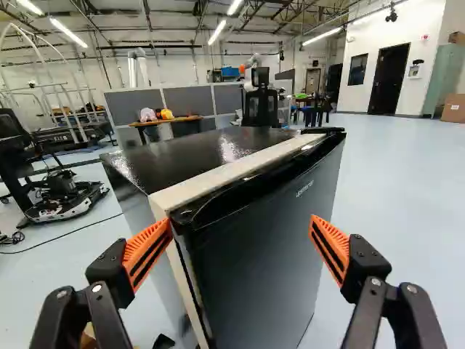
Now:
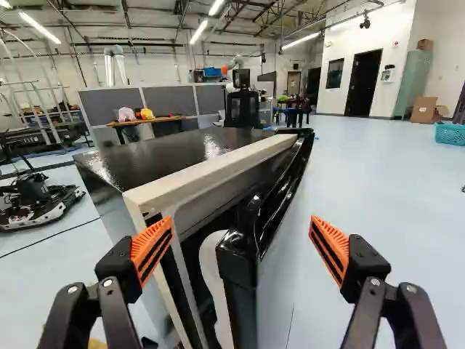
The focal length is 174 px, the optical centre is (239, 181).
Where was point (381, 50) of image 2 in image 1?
[408, 44]
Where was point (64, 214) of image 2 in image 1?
[89, 209]
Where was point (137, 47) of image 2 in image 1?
[158, 49]
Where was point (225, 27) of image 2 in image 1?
[243, 27]
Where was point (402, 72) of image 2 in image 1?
[432, 67]
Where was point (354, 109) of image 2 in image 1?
[379, 107]
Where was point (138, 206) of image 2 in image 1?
[164, 211]
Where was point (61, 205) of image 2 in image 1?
[87, 200]
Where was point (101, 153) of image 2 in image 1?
[125, 153]
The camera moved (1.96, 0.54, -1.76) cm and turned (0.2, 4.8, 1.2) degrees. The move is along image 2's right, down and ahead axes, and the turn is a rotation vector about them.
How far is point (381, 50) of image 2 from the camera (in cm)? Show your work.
Same point in image 1: (408, 44)
Lens distortion: too large to triangulate
Estimated depth: about 497.4 cm
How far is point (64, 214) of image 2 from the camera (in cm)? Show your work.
Same point in image 1: (89, 209)
Lens distortion: small
Corrected for the turn = (89, 209) rotated by (-0.2, -4.8, -1.2) degrees = (62, 215)
Shift in x = 62 - 64 = -2 px, too small to triangulate
Estimated depth: about 159.2 cm
